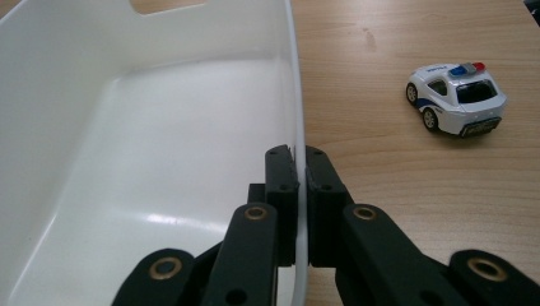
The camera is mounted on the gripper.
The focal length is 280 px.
Question: Is the small white toy police car at (457, 97) less than 9.2 centimetres from the camera?
Answer: no

Question: From where this photo was taken, how far away is point (511, 147), in centimeters?
Answer: 17.8 centimetres

Question: What's the range from the camera to point (52, 41), in centimeters?
Answer: 23.2 centimetres

Question: Point (227, 98) nearer to the lens than point (508, 214)?
Answer: no

Question: What's the distance from my viewpoint to point (406, 281), in centimeters?
Answer: 5.0 centimetres

Question: How far off is point (511, 147) from the small white toy police car at (457, 97), in centimeters?
Answer: 5.0 centimetres

Question: Quick one: depth of point (503, 170), in centimeters?
Answer: 17.0 centimetres

